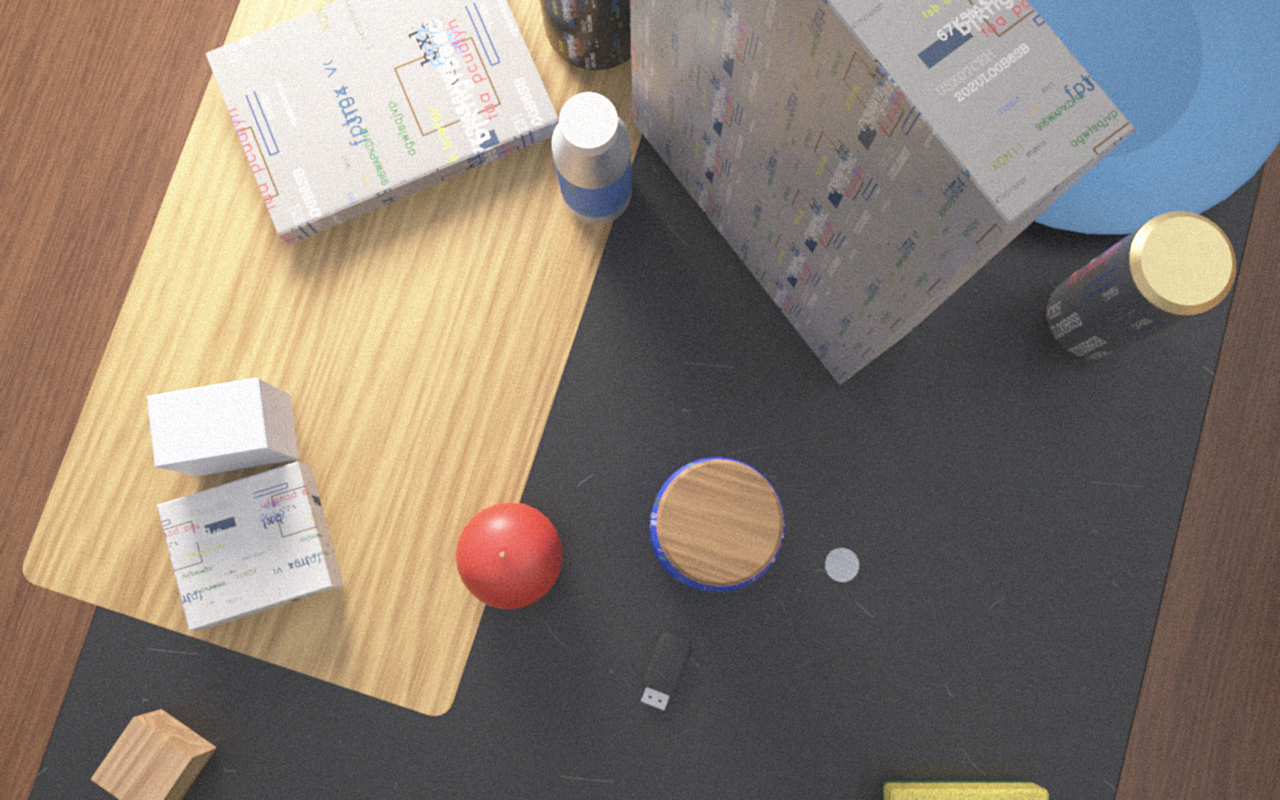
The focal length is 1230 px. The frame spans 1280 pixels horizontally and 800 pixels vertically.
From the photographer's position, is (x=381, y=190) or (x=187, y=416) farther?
(x=381, y=190)

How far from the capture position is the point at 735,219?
696 mm

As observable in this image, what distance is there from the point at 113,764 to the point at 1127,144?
688mm

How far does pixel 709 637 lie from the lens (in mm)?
715

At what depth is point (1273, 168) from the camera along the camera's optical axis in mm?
1458

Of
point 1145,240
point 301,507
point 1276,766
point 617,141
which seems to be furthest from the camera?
point 1276,766

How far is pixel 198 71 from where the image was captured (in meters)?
1.476

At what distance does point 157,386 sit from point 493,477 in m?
0.209

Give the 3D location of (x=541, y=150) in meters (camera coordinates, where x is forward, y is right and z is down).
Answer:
(0.756, -0.061, -0.153)

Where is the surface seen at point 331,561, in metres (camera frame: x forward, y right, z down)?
(0.707, -0.177, 0.093)

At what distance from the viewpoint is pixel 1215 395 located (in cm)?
142.0

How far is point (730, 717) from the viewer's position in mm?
709

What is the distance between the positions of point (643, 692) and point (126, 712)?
0.979 ft

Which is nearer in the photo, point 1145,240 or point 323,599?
point 1145,240

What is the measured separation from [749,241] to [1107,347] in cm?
21.2

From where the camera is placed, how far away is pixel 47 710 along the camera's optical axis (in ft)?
4.498

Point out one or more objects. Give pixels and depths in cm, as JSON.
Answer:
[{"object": "bottle", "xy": [592, 159], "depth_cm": 65.2}, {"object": "jar", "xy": [717, 524], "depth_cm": 61.9}]

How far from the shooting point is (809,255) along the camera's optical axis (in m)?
0.615
